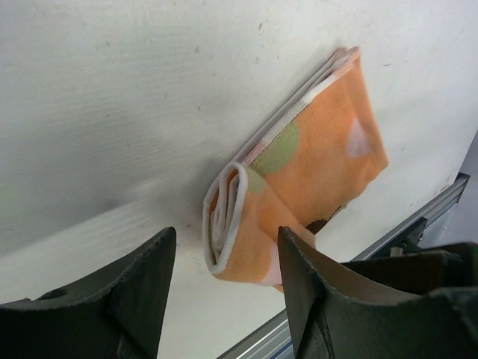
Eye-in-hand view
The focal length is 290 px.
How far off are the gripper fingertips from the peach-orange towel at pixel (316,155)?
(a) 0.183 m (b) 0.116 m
b

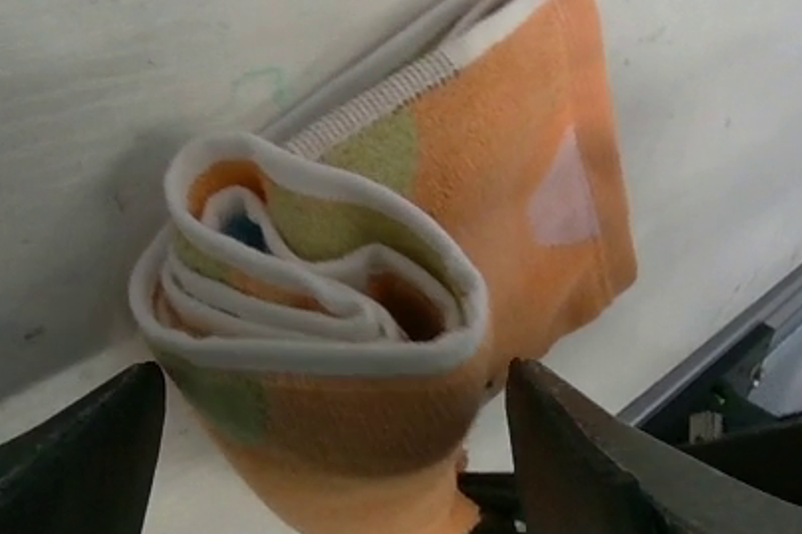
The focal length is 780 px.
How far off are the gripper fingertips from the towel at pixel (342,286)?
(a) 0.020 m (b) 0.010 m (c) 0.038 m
a

